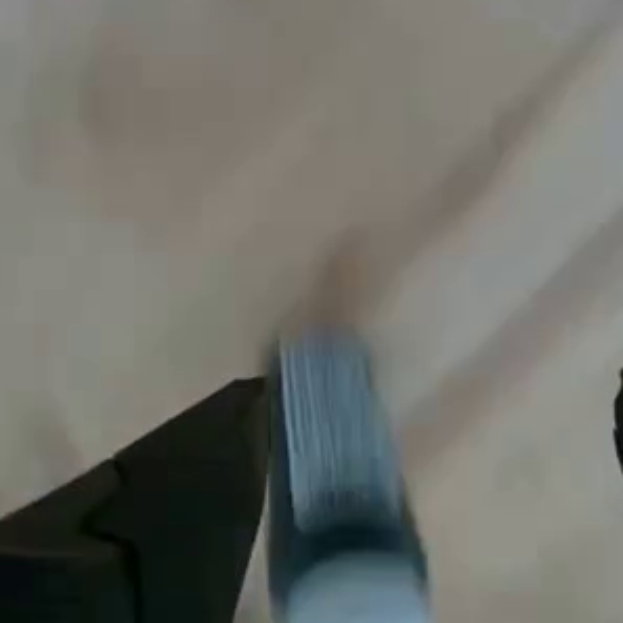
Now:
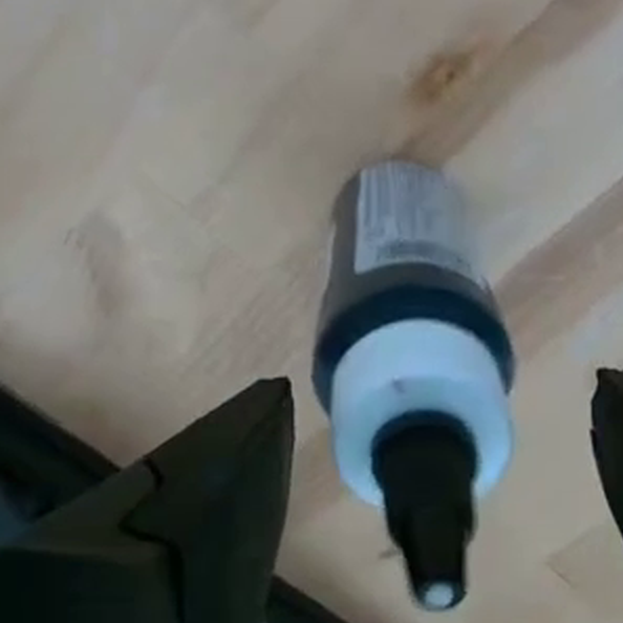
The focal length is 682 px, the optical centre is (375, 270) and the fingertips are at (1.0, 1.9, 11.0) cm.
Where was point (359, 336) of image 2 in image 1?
[304, 571]
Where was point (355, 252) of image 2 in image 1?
[289, 464]
